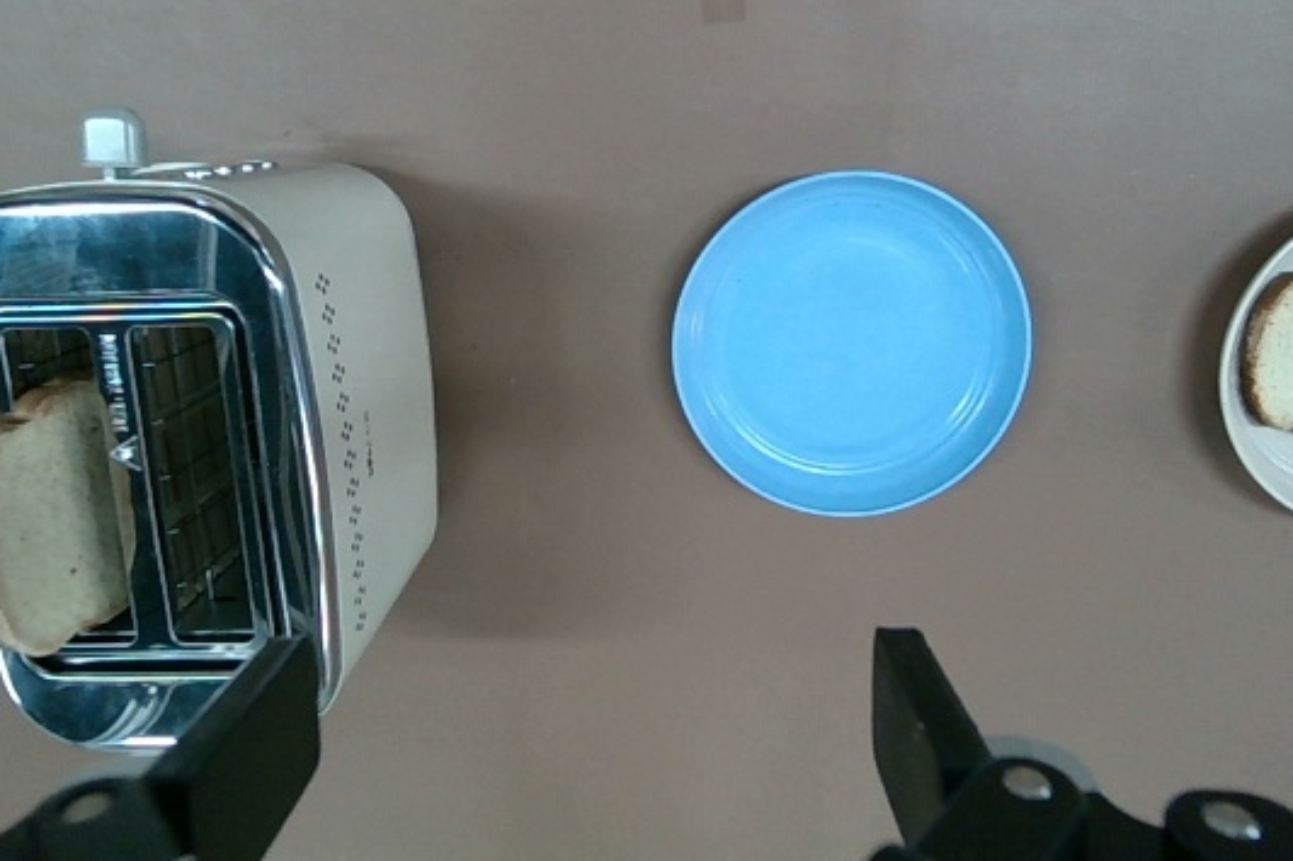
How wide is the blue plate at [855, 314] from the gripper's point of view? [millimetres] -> 199
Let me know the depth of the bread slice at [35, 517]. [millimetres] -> 368
